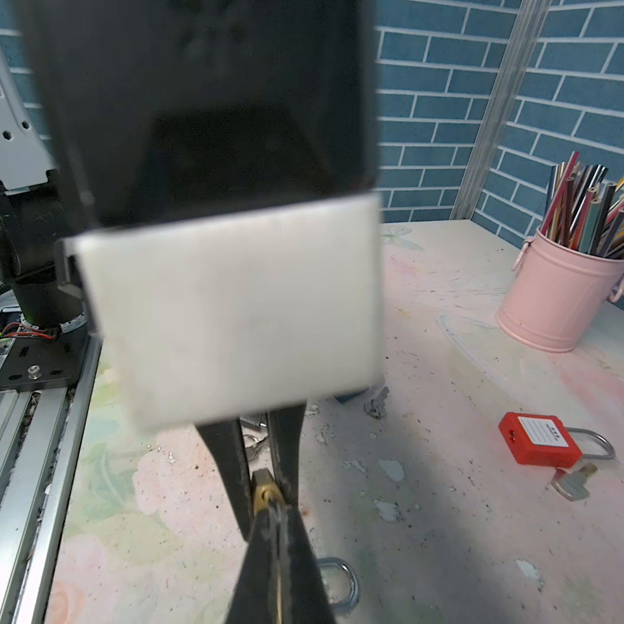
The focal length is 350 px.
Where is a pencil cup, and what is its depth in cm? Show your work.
Pixel: (564, 282)
Opposite edges: (543, 350), (579, 252)
Apparent size = sqrt((579 - 543)^2 + (350 - 252)^2) = 104 px
Real size: about 11.4 cm
Distance = focal length * real size / apparent size = 350 * 11.4 / 104 = 38.4 cm
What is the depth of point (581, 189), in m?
0.393
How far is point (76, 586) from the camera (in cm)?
21.7
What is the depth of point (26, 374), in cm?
33.5
